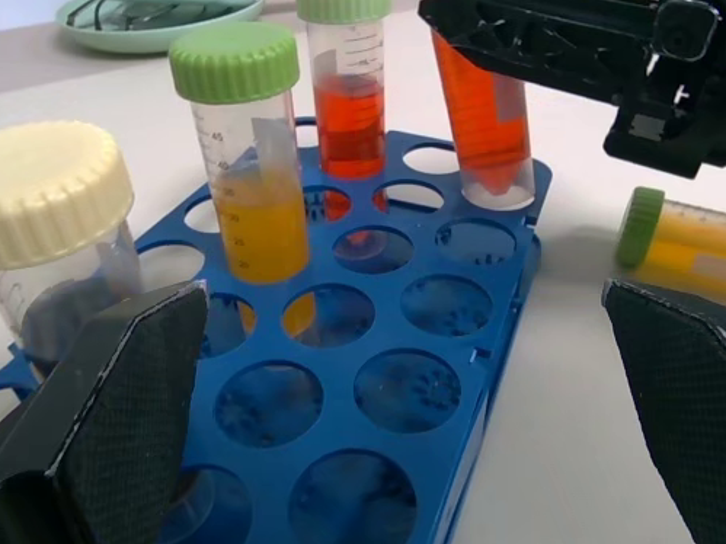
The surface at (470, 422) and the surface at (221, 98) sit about 10.1cm from each other.
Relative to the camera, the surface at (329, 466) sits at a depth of 14.5cm.
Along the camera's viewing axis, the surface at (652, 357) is 8.7cm out.
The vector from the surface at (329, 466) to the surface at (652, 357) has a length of 8.5cm.
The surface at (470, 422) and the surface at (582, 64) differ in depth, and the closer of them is the surface at (470, 422).
